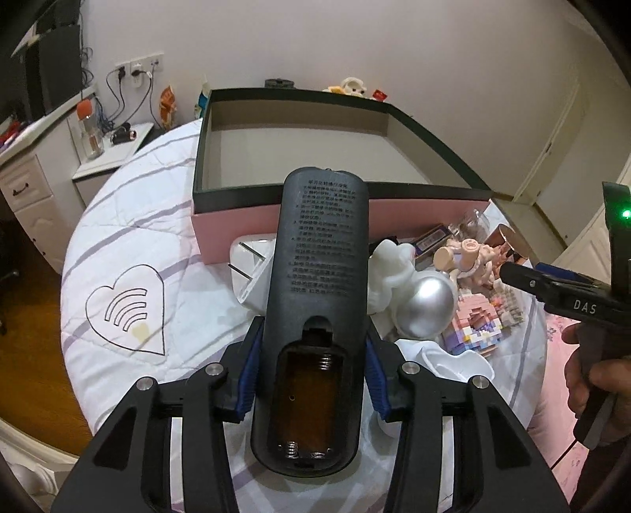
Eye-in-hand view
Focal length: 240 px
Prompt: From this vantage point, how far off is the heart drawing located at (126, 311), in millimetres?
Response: About 119 millimetres

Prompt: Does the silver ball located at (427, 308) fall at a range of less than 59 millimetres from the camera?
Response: No

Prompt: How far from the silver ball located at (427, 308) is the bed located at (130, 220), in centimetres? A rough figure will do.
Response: About 23 centimetres

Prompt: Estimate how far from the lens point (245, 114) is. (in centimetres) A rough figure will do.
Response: About 28 centimetres

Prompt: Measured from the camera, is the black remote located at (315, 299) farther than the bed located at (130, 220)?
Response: No

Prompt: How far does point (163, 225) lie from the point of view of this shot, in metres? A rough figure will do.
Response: About 0.16 metres

